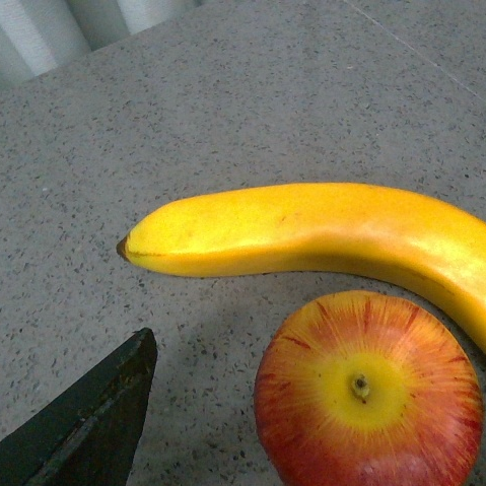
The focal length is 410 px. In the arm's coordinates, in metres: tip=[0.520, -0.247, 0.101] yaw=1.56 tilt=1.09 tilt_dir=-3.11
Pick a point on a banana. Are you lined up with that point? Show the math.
Banana: at (400, 237)
Spot straight below the gripper: (316, 344)
Offset right in the image ≈ 0.034 m
Offset up in the image ≈ 0.052 m
Image right, in the arm's axes = (cos(yaw), sin(yaw)) = (cos(1.56), sin(1.56)) = (0.011, 1.000)
Image up, in the arm's axes = (-sin(yaw), cos(yaw)) = (-1.000, 0.011)
Move = offset right × image right + offset up × image up = 0.034 × (0.011, 1.000) + 0.052 × (-1.000, 0.011) = (-0.052, 0.035) m
New position = tip + move = (0.520, -0.247) + (-0.052, 0.035) = (0.468, -0.212) m
Length of the move = √((-0.052)² + 0.035²) = 0.063 m
Lined up (within 0.02 m)? 0.063 ≥ 0.02, so no
